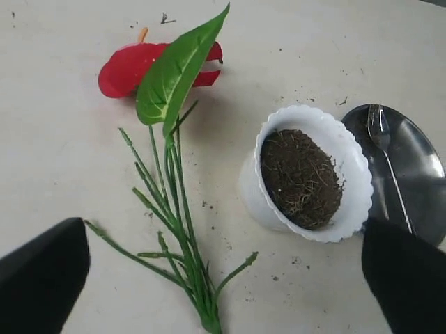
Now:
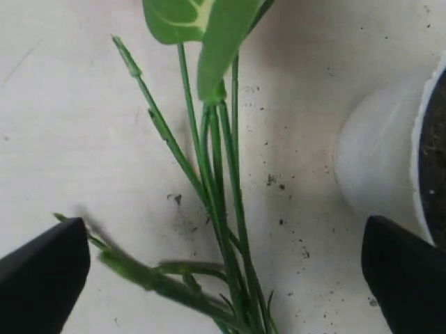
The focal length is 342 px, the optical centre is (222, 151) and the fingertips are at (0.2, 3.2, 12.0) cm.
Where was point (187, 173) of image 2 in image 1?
[156, 199]
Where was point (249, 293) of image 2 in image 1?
[196, 265]
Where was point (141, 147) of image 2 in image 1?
[129, 186]
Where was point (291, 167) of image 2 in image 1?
[215, 196]
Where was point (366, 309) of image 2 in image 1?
[271, 282]
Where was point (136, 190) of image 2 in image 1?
[127, 210]
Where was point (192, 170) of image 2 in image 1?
[159, 195]
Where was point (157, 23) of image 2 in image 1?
[142, 116]
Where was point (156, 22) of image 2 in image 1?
[142, 116]
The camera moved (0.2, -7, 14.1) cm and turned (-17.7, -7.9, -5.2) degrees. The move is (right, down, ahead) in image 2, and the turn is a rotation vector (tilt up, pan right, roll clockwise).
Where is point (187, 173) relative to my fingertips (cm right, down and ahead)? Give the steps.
Match in image 1: (156, 199)
Lens distortion: small
Without the rotation = (156, 199) rotated by (17.7, 7.9, 5.2) degrees = (205, 89)
Parallax in y = 89 - 173 = -84 px
Pixels from centre = 89 - 151 = -62 px
Depth = (focal length * move down - pixels from centre * move ahead) / parallax = (342 * (-7) - (-62) * 14.1) / (-84) = (-2394 - (-874.2)) / (-84) = -1519.8 / (-84) = 18.1 cm
Right of the camera = (x - centre x) * depth / focal length = (187 - 222) * 18.1 / 342 = -1.9 cm
Down from the camera = (y - centre y) * depth / focal length = (173 - 151) * 18.1 / 342 = 1.2 cm
Offset = (right, down, depth) - fingertips = (-1.9, 1.2, 18.1) - (0.2, 3.2, 12.0) = (-2.1, -2.0, 6.1) cm
Would closing now pinch that exact spot? no
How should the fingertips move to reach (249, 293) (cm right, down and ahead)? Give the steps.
Match in image 1: (196, 265)
Lens distortion: small
Without the rotation = (196, 265) rotated by (17.7, 7.9, 5.2) degrees = (239, 155)
Parallax in y = 155 - 293 = -138 px
Pixels from centre = 155 - 151 = 4 px
Depth = (focal length * move down - pixels from centre * move ahead) / parallax = (342 * (-7) - 4 * 14.1) / (-138) = (-2394 - 56.4) / (-138) = -2450.4 / (-138) = 17.8 cm
Right of the camera = (x - centre x) * depth / focal length = (249 - 222) * 17.8 / 342 = 1.4 cm
Down from the camera = (y - centre y) * depth / focal length = (293 - 151) * 17.8 / 342 = 7.4 cm
Offset = (right, down, depth) - fingertips = (1.4, 7.4, 17.8) - (0.2, 3.2, 12.0) = (1.2, 4.2, 5.8) cm
Would closing now pinch that exact spot? no
